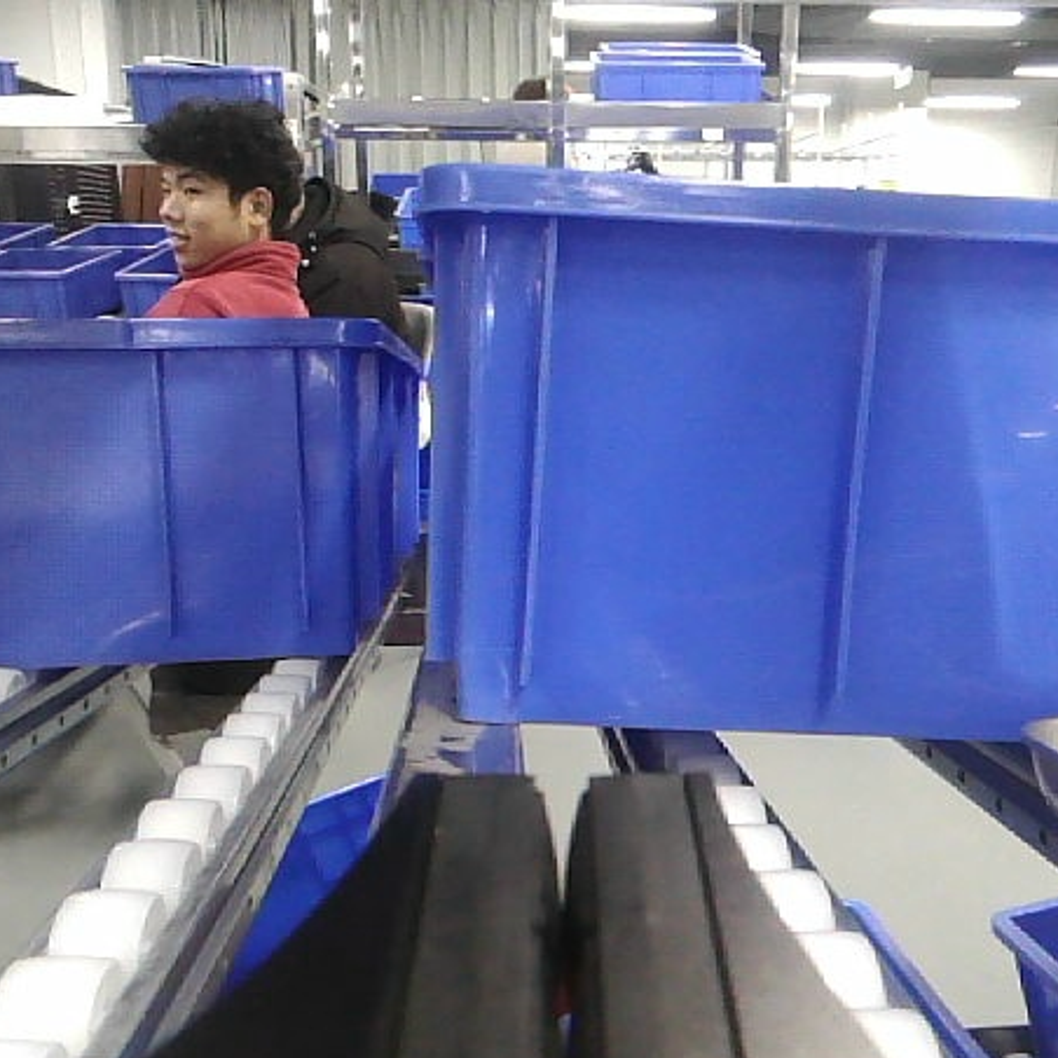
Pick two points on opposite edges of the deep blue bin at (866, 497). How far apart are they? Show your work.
Real size ≈ 17.6 cm
Opposite edges: (859, 731), (877, 193)
Size in the image = sqrt((877 - 859)^2 + (731 - 193)^2) = 538 px
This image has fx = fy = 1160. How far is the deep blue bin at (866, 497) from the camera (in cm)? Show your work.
Depth = focal length * real size / size in the image = 1160 * 17.6 / 538 = 37.9 cm
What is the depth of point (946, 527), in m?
0.387
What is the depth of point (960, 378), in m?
0.376
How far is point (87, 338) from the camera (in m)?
0.560
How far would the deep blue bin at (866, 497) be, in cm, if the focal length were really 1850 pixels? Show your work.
Depth = focal length * real size / size in the image = 1850 * 17.6 / 538 = 60.5 cm
